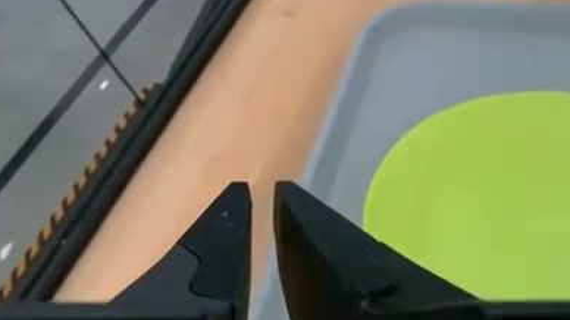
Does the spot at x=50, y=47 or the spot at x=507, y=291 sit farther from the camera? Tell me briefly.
Farther: the spot at x=50, y=47

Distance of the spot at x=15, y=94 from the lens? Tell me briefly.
Its depth is about 1.912 metres.

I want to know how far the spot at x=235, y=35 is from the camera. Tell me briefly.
The depth is 0.527 metres.

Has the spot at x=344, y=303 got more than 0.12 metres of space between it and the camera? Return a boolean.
false

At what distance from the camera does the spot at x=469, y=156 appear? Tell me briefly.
Depth: 0.378 metres.

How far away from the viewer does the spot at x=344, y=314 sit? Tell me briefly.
Somewhere near 0.069 metres.

